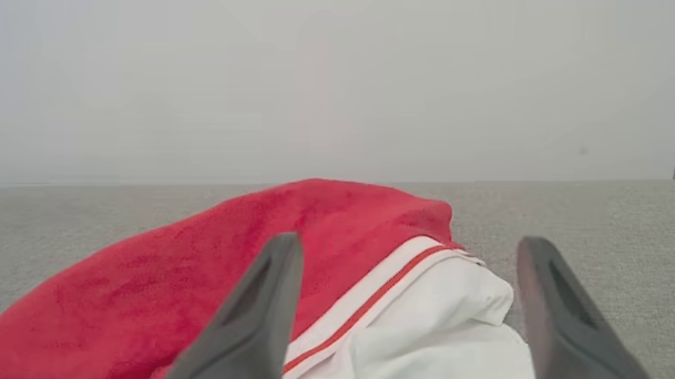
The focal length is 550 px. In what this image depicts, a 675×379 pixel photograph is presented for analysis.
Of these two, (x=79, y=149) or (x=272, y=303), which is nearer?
(x=272, y=303)

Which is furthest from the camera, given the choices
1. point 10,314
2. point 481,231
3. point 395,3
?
point 395,3

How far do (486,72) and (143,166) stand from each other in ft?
1.237

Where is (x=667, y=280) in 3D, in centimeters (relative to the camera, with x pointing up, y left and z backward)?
(-5.1, -18.1, -28.6)

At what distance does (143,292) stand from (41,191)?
33.5cm

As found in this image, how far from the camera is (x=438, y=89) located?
52.7cm

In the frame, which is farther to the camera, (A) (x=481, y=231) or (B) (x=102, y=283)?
(A) (x=481, y=231)

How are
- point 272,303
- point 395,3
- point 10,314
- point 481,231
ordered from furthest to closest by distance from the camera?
point 395,3, point 481,231, point 10,314, point 272,303

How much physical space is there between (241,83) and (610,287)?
39.5 centimetres

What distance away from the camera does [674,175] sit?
0.552 meters

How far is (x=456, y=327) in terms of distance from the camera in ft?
0.824

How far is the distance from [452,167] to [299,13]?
217 mm

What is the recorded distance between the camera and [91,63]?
1.867 feet

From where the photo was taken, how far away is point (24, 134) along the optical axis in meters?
0.623

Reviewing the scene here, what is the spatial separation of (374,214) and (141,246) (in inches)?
4.16

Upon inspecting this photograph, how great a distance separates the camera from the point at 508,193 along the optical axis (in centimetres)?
39.4

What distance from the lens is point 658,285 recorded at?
28.3 cm

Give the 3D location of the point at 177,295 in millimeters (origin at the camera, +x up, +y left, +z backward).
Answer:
(-42, 64, -233)

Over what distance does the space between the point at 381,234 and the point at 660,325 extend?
0.146 metres

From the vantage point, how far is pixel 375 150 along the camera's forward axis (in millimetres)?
567

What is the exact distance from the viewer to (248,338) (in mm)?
86

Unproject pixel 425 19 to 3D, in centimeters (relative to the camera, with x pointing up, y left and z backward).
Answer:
(15.9, -8.1, -49.8)

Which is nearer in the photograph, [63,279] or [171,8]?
[63,279]
